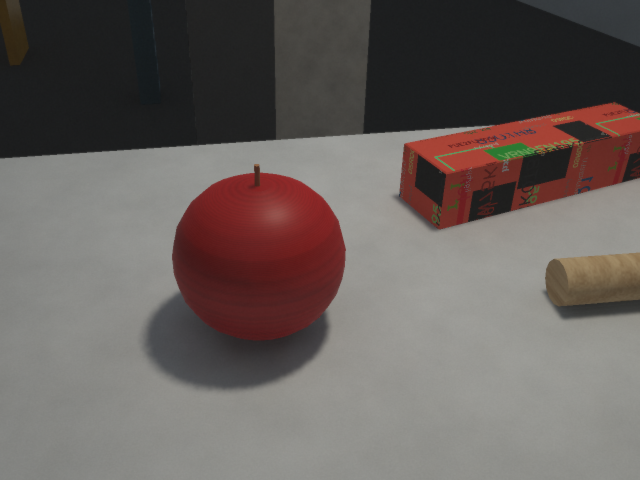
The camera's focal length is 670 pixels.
[INFO] depth reading for the box at (520, 163): 0.421m.
[INFO] depth of pixel (48, 118): 2.625m.
[INFO] lens-to-pixel (597, 301) distance: 0.349m.
